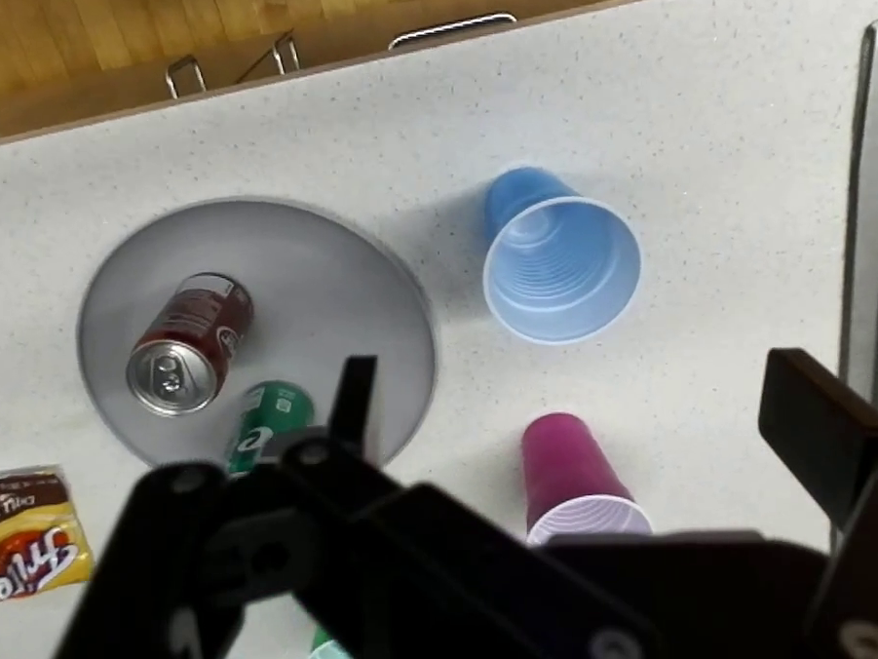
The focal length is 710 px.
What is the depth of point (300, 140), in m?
0.475
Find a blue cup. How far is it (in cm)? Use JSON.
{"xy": [564, 264], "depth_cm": 47.5}
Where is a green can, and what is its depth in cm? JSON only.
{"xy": [272, 416], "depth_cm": 51.2}
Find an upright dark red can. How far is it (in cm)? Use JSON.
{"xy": [192, 336], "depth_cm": 42.7}
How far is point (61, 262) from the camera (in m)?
0.504
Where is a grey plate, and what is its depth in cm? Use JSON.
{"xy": [325, 259], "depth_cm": 51.0}
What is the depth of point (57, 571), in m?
0.607
